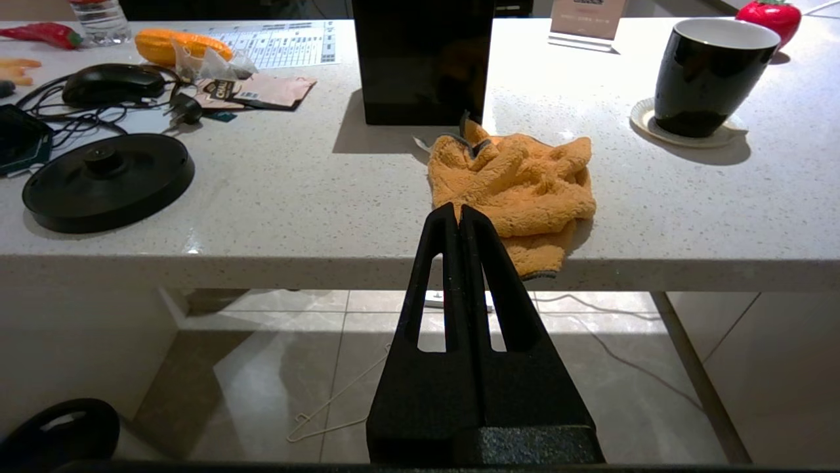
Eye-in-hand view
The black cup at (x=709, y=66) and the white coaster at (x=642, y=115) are 9.8 cm apart.
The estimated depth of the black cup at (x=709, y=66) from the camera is 39.8 cm.
